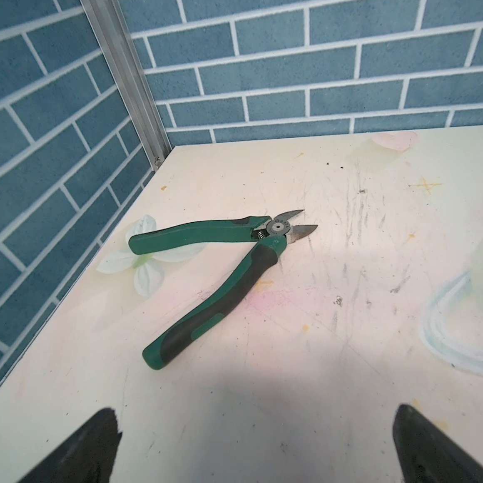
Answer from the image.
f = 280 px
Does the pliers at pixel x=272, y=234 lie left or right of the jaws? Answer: right
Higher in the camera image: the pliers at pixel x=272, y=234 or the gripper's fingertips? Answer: the pliers at pixel x=272, y=234
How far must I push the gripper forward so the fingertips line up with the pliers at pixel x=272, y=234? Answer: around 0.170 m
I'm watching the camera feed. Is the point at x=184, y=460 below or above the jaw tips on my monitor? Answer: below
